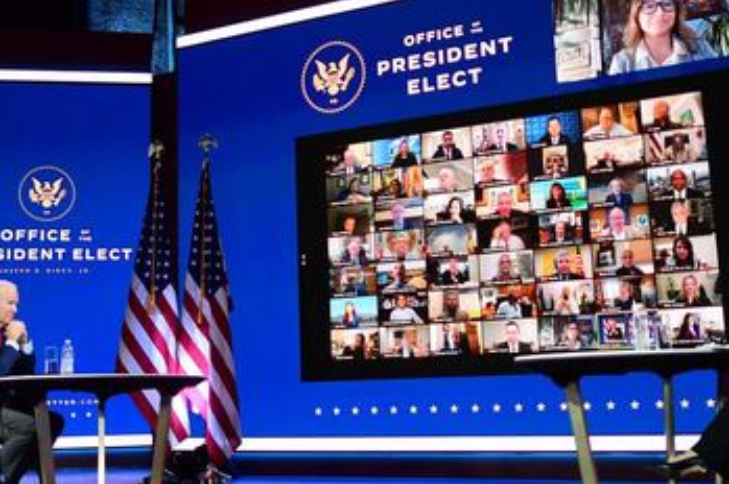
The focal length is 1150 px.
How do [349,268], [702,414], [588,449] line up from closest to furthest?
[588,449] → [702,414] → [349,268]

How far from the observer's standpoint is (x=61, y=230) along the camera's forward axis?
969cm

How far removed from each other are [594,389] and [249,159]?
10.9 ft

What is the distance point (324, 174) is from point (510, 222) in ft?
5.24

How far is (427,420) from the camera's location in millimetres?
8285

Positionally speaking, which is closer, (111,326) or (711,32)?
(711,32)

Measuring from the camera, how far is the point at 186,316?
788 centimetres

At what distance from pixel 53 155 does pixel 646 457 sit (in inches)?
214

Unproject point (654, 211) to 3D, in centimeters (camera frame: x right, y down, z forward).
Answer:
(188, -20, 762)

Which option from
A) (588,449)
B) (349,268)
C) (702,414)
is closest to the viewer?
(588,449)

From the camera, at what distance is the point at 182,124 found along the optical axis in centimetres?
966

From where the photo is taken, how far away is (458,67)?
8.46m

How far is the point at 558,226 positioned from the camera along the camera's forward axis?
7.92 metres

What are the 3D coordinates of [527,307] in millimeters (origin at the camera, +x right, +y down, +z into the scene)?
(1105, 441, 7982)

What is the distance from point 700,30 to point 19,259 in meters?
5.67

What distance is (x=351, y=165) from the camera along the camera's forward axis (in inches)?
346

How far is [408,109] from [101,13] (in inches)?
202

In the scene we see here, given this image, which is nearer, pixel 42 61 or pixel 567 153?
pixel 567 153

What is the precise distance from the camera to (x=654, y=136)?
7.64 m

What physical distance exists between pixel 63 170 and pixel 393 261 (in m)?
3.15

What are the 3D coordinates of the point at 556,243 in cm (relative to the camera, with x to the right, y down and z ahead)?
(130, 0, 791)

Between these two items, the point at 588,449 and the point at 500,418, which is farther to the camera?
the point at 500,418

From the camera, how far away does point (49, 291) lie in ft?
31.5
